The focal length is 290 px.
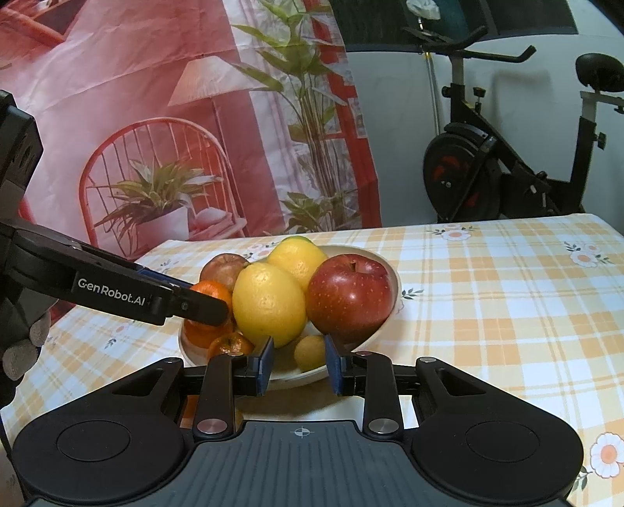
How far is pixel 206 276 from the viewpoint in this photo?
0.258m

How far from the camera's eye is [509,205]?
3.020 feet

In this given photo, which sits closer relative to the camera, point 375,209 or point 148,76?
point 148,76

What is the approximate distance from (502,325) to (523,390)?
63mm

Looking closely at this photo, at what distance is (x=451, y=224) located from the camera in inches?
14.24

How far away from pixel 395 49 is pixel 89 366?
1.736 metres

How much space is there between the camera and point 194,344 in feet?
0.739

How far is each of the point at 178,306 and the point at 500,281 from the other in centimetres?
26.3

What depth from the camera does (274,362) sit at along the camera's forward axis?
0.212 meters

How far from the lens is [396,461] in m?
0.046

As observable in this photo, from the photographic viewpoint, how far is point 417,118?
1.266 meters

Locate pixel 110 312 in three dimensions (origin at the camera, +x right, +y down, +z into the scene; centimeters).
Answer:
(-8.3, 1.8, 11.0)

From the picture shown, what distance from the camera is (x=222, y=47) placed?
23.33 inches

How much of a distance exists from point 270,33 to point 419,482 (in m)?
0.958

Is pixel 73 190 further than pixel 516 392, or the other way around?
pixel 73 190

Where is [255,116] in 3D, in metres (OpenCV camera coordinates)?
(-0.118, -0.430, 0.715)

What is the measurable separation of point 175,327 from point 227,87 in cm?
65.4

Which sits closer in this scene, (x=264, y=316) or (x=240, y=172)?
(x=264, y=316)

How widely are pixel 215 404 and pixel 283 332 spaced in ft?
0.423

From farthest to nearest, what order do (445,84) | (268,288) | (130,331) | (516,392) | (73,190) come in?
(445,84) > (73,190) > (130,331) > (268,288) > (516,392)

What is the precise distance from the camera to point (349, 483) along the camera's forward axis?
0.136 ft

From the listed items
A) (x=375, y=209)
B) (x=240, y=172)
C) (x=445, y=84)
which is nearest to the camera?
(x=240, y=172)

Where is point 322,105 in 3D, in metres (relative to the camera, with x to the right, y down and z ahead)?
(0.075, -0.520, 0.798)
